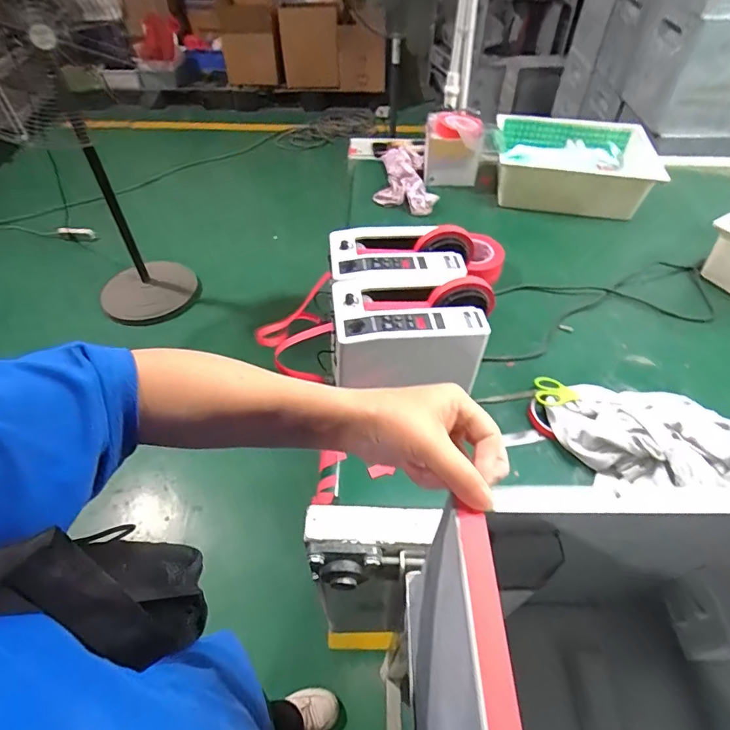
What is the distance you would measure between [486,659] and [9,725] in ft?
0.70

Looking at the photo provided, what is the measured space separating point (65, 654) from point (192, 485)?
4.017 feet

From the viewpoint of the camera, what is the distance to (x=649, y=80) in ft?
5.05

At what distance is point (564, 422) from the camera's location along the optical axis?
659 millimetres

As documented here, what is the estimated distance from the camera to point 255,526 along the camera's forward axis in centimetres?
132.3

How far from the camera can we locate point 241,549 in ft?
4.31

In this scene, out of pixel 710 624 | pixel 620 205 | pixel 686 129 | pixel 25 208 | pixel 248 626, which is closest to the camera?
pixel 710 624

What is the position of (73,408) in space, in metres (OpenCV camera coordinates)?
(-0.182, 0.027, 0.285)

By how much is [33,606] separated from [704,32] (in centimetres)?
188.0

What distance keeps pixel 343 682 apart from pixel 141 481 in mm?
821

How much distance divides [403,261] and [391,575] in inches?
18.22

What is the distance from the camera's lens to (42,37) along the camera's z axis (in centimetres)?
125.8

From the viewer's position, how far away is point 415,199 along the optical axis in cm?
106.5

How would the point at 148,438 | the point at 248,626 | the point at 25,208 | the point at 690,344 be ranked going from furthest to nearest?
the point at 25,208 → the point at 248,626 → the point at 690,344 → the point at 148,438

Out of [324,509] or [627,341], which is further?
[627,341]

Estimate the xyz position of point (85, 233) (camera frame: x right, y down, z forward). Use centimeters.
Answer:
(-131.7, -61.8, 214.9)

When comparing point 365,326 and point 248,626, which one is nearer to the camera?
point 365,326

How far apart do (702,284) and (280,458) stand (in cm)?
111.5

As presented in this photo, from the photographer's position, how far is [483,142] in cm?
109.8

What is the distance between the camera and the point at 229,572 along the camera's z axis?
1.29 m

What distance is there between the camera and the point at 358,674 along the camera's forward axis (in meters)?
1.08

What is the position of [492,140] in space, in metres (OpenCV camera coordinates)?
(0.302, -0.530, 1.079)

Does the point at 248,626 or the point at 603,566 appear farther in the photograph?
the point at 248,626
